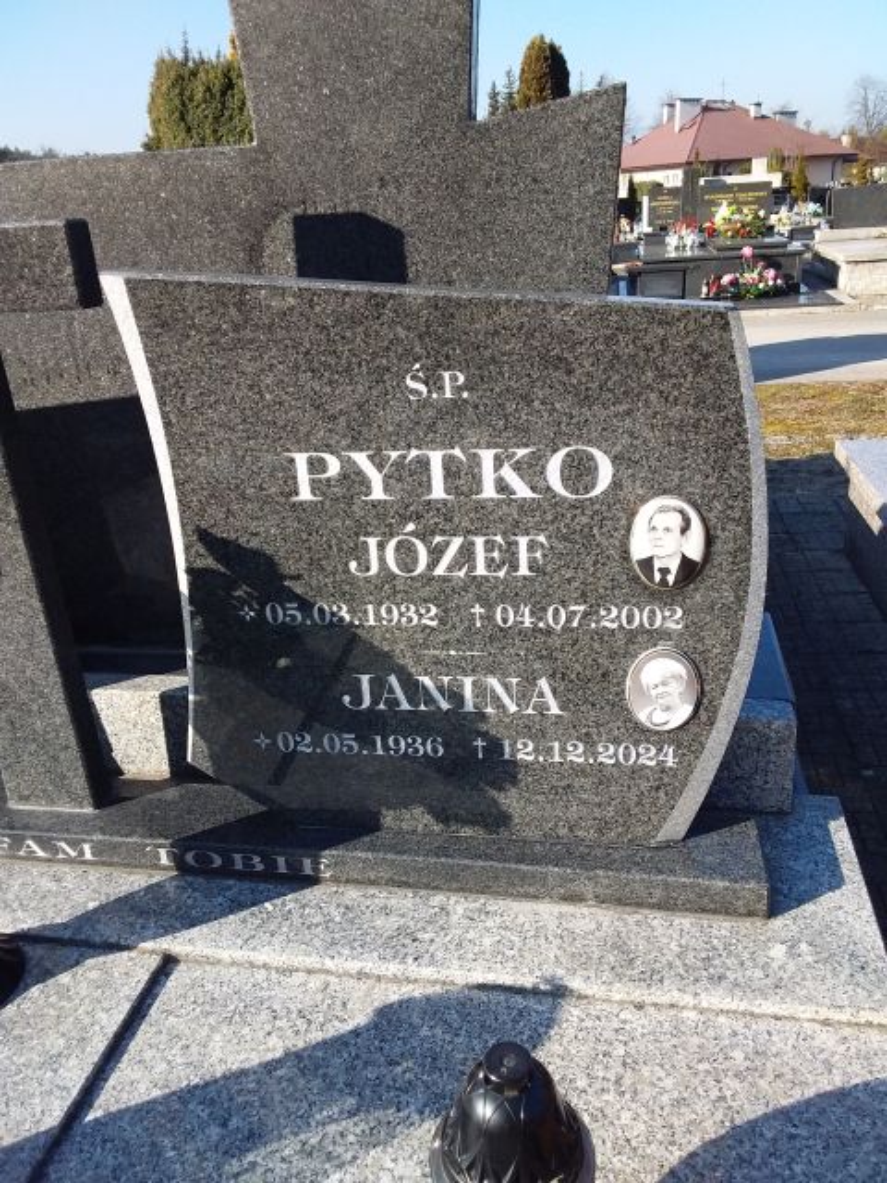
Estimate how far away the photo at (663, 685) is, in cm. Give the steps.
Edge pixels: (663, 648), (663, 732)
Actual size ≈ 10.2 cm
Size in the image = 732 - 648 = 84 px
Focal length ≈ 960 px
Distance from the camera = focal length · actual size / size in the image = 960 · 10.2 / 84 = 116.6 cm
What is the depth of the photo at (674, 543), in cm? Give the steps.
Edge pixels: (668, 496), (668, 589)
Actual size ≈ 10.6 cm
Size in the image = 589 - 496 = 93 px
Distance from the camera = focal length · actual size / size in the image = 960 · 10.6 / 93 = 109.4 cm
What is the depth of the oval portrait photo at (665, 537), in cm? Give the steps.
Edge pixels: (668, 496), (668, 589)
Actual size ≈ 10.7 cm
Size in the image = 589 - 496 = 93 px
Distance from the camera = focal length · actual size / size in the image = 960 · 10.7 / 93 = 110.5 cm
